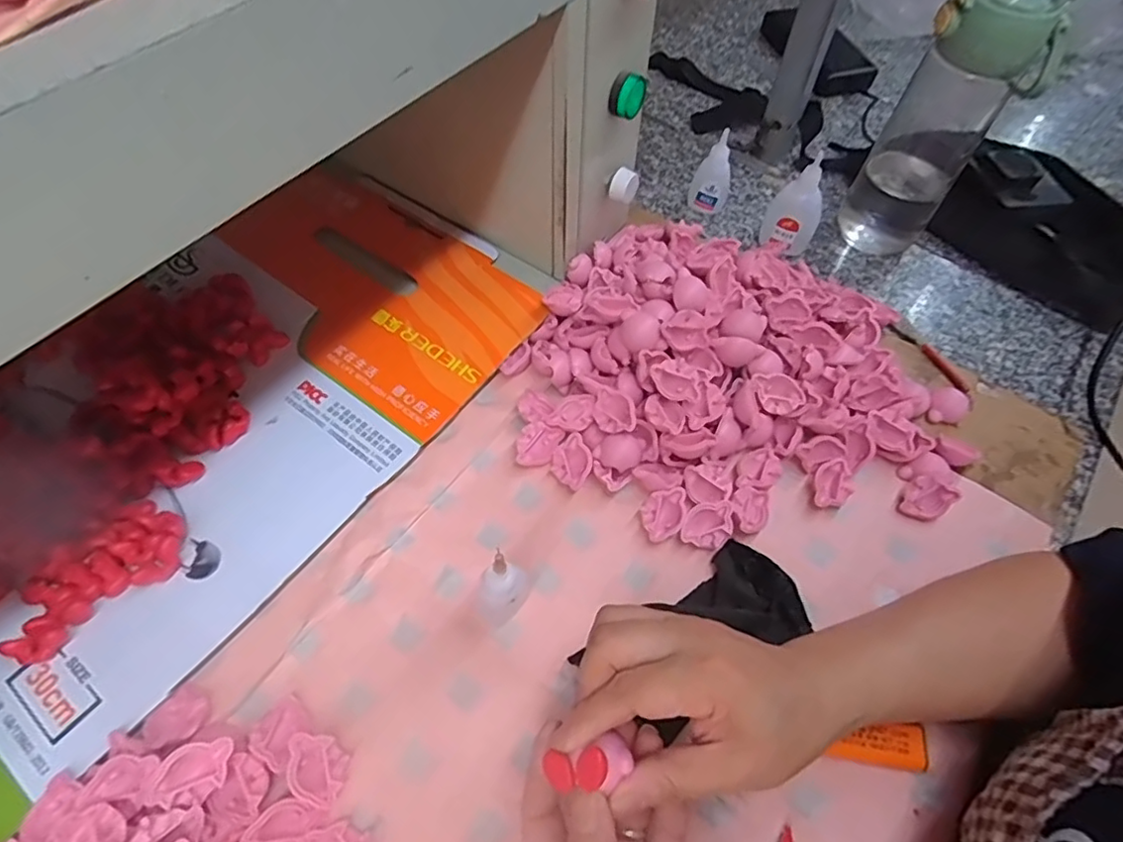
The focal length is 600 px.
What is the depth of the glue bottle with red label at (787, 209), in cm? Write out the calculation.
Edges: (823, 150), (779, 243)
Physical size ≈ 8.9 cm
Size in pixels = √((823 - 779)² + (243 - 150)²) = 103 px
Depth = focal length · physical size / size in pixels = 600 · 8.9 / 103 = 51.8 cm
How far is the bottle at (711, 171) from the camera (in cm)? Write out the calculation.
Edges: (729, 128), (701, 213)
Physical size ≈ 8.2 cm
Size in pixels = √((729 - 701)² + (213 - 128)²) = 89 px
Depth = focal length · physical size / size in pixels = 600 · 8.2 / 89 = 55.3 cm
